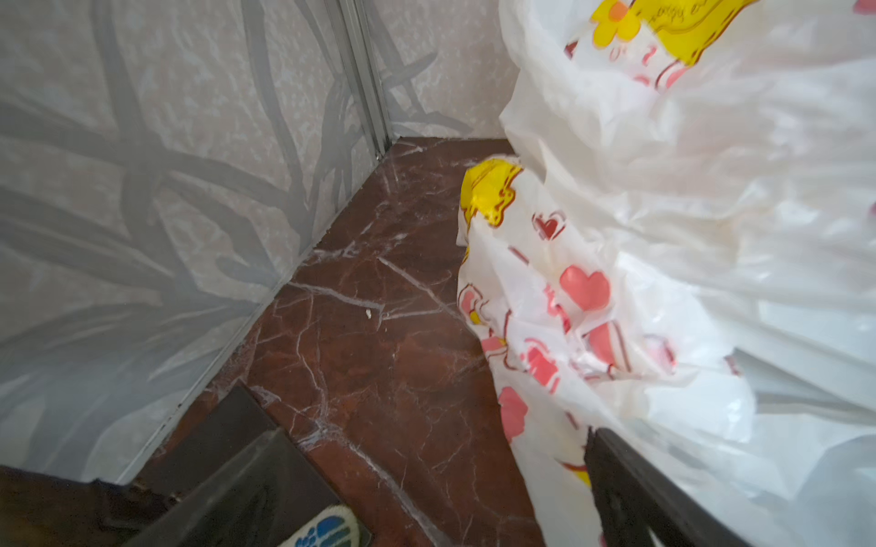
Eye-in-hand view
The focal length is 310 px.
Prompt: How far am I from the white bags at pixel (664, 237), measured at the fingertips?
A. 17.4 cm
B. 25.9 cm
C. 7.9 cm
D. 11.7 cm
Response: D.

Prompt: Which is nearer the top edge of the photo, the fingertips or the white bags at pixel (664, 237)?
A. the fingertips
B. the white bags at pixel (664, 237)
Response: B.

